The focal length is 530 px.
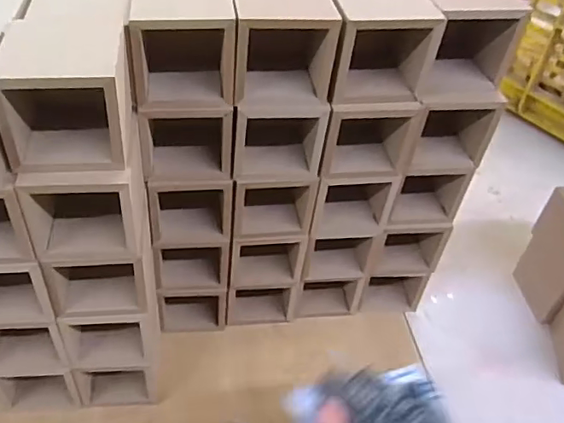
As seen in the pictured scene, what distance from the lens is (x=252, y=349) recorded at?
1.605 ft

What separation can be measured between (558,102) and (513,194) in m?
0.165

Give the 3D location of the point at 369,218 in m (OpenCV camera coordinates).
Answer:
(0.070, 0.004, 0.447)

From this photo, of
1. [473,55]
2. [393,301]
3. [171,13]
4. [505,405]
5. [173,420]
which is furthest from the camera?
[393,301]

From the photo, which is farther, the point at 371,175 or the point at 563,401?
the point at 563,401

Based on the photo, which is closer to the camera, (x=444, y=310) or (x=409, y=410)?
(x=409, y=410)

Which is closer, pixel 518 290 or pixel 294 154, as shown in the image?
pixel 294 154

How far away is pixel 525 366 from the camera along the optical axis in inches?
20.05

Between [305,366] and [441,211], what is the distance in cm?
17.9

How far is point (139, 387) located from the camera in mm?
446

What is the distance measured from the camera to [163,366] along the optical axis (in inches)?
18.26

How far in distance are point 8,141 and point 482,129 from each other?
1.037 feet

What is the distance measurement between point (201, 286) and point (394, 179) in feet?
0.613

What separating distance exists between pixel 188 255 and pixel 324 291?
144 millimetres

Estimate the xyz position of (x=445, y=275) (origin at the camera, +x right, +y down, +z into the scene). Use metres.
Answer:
(0.168, 0.063, 0.579)

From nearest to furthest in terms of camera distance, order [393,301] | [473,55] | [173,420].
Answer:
[473,55] < [173,420] < [393,301]

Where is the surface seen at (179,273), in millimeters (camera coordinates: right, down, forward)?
(-91, 53, 465)

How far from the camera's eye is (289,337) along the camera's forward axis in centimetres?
50.7

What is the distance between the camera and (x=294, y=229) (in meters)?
0.425

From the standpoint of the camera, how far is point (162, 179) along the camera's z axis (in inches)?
14.49

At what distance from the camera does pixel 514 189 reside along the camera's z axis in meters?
0.661

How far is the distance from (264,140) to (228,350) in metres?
0.203

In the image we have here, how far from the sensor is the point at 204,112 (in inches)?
13.13
